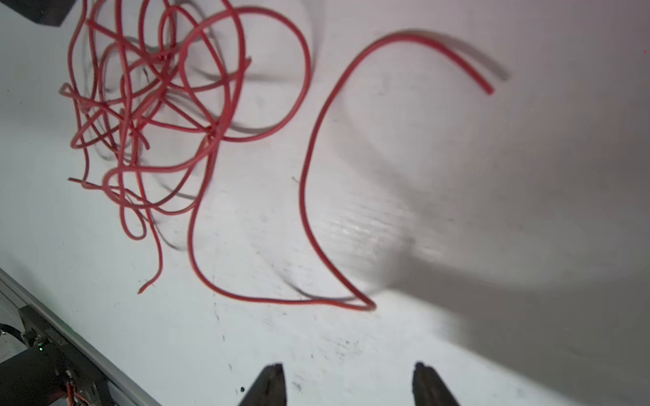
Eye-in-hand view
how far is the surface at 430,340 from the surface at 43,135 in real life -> 29 centimeters
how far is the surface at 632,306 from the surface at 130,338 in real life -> 31 centimeters
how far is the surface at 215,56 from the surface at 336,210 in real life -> 7 centimeters
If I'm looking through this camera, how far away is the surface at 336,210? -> The surface at 336,210 sits about 12 centimeters away.
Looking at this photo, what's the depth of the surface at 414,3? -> It's roughly 8 centimeters from the lens.
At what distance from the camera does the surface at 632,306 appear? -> Looks like 8 centimeters.
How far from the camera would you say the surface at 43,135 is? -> Depth: 25 centimeters.
